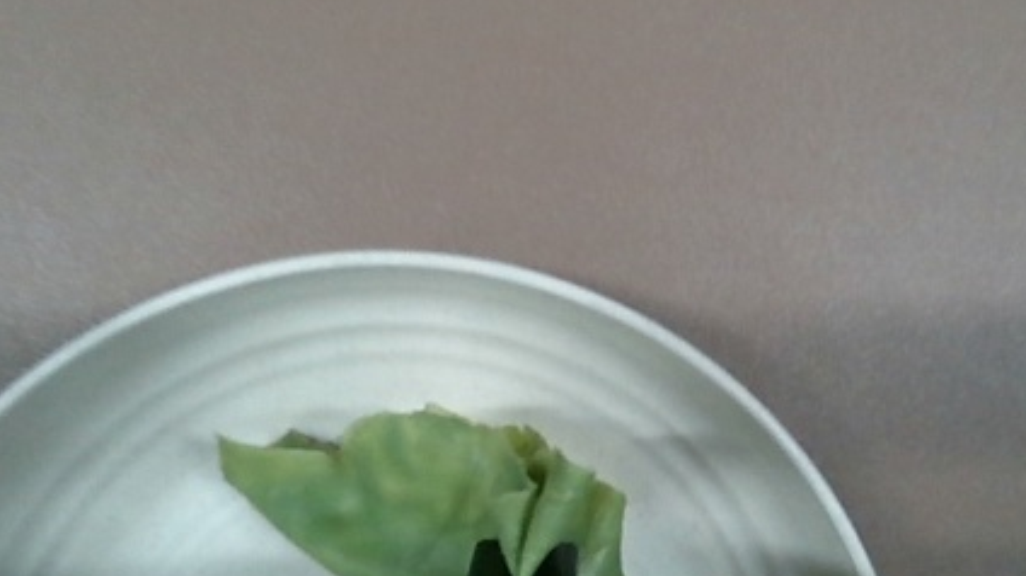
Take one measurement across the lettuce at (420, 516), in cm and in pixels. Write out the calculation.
Real size ≈ 6.9 cm
Endpoints: (254, 507), (623, 528)
Size in the image = √((623 − 254)² + (528 − 507)²) = 370 px
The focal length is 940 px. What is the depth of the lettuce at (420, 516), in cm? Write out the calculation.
Depth = focal length × real size / size in the image = 940 × 6.9 / 370 = 17.5 cm
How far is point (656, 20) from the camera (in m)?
0.205
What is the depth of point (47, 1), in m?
0.194
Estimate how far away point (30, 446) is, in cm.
16.9
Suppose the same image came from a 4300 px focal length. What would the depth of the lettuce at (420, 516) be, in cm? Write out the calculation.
Depth = focal length × real size / size in the image = 4300 × 6.9 / 370 = 80.2 cm
